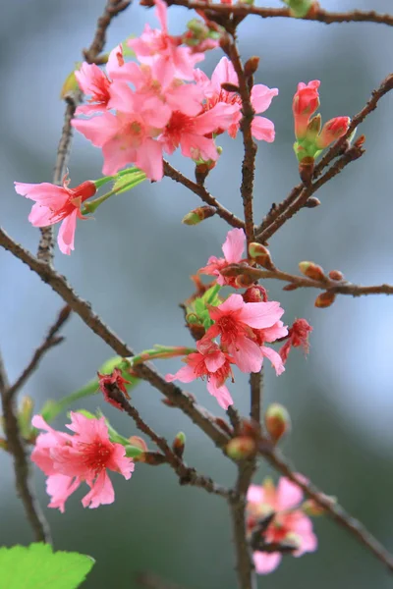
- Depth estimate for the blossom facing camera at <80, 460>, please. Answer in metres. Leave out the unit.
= 0.291
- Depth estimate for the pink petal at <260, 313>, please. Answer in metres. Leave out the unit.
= 0.272
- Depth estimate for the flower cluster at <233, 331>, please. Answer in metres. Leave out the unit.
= 0.274
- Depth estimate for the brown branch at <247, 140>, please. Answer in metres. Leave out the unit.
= 0.255
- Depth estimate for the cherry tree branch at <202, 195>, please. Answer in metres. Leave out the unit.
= 0.279
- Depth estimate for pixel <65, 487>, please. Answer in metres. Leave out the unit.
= 0.310
